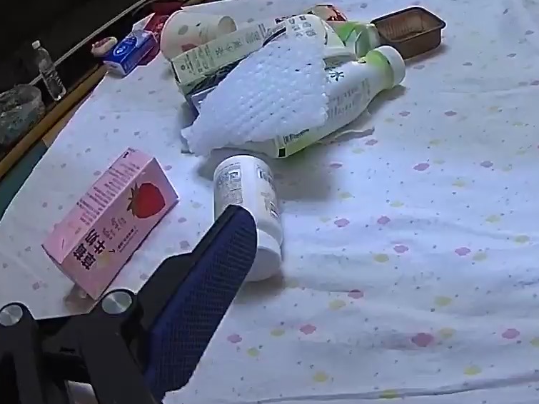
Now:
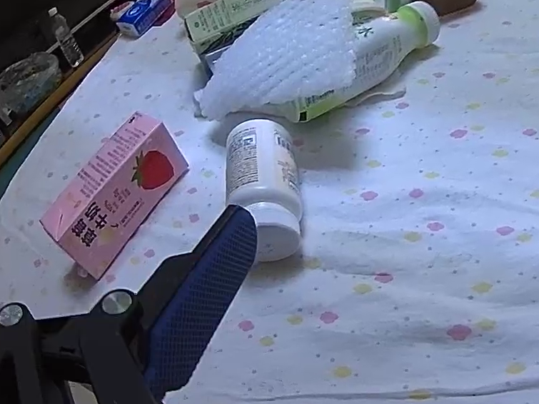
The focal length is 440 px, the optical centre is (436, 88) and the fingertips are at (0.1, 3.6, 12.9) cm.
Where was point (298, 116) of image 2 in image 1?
[278, 152]
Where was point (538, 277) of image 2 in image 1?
[492, 291]
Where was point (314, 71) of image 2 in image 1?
[291, 112]
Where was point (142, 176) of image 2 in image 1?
[136, 206]
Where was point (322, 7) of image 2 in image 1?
[297, 54]
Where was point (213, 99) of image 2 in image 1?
[199, 137]
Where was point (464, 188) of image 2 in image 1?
[426, 215]
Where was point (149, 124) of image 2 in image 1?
[142, 159]
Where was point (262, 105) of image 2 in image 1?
[245, 142]
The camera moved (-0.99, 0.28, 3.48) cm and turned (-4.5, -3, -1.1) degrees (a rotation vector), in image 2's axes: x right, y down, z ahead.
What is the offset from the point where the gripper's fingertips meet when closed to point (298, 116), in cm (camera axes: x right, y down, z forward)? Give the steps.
In image 1: (278, 152)
Lens distortion: small
Corrected for the turn = (278, 152) rotated by (4.5, 3, 1.1) degrees = (304, 114)
Disparity in x = 304 - 298 = 6 px, too small to triangulate
Depth by eye ~ 30.4 cm
Right of the camera ~ -9.8 cm
Down from the camera ~ 2.0 cm
Offset = (right, down, depth) - fingertips = (-9.8, 2.0, 30.4) - (0.1, 3.6, 12.9) = (-9.9, -1.6, 17.5) cm
Between the fingers? no
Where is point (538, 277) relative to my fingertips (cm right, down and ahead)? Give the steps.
In image 1: (492, 291)
Lens distortion: too large to triangulate
Depth by eye ~ 21.7 cm
Right of the camera ~ 5.5 cm
Down from the camera ~ 10.2 cm
Offset = (right, down, depth) - fingertips = (5.5, 10.2, 21.7) - (0.1, 3.6, 12.9) = (5.4, 6.6, 8.8) cm
Between the fingers? no
